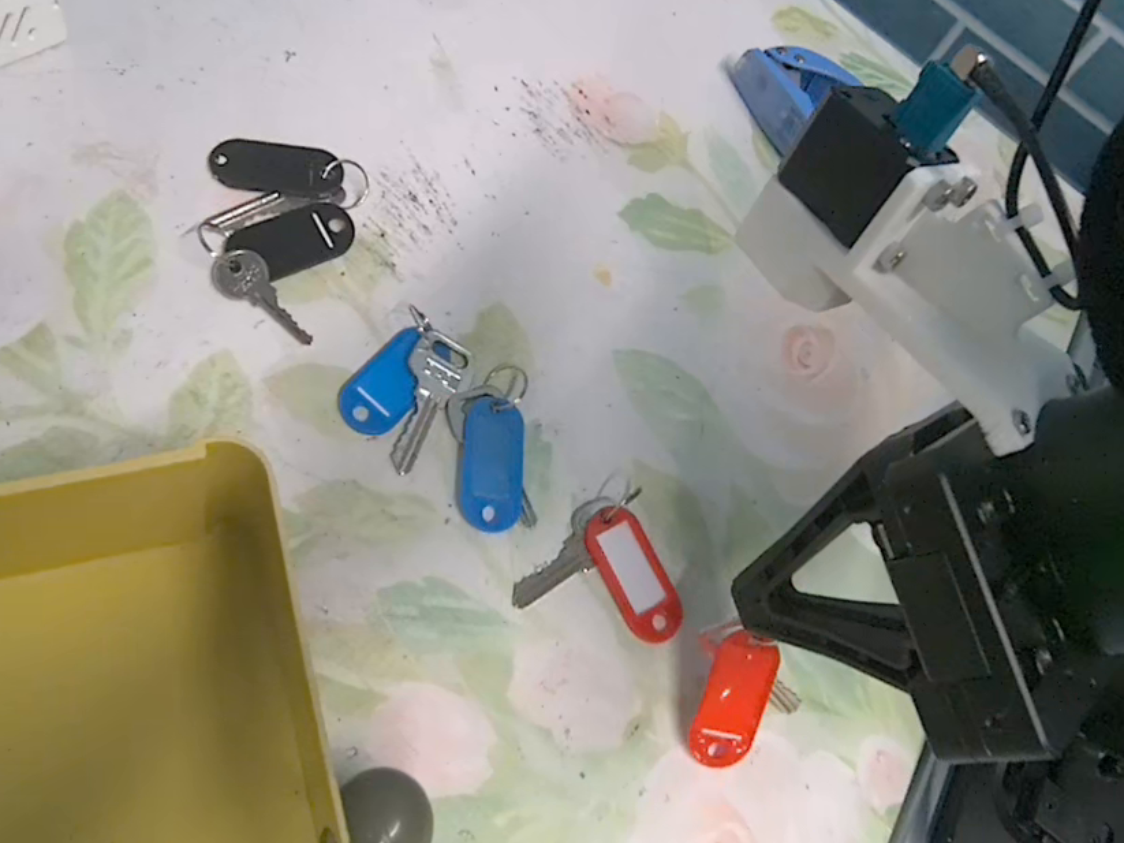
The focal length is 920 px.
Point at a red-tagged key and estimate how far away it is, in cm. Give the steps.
Pixel: (734, 700)
Opposite edges: (715, 768), (756, 637)
Size in the image = sqrt((756 - 715)^2 + (768 - 637)^2) = 137 px
Physical size: about 4.3 cm
Distance from the camera = focal length * physical size / size in the image = 920 * 4.3 / 137 = 28.9 cm
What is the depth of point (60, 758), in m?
0.25
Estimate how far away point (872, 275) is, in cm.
22.8
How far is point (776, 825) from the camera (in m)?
0.31
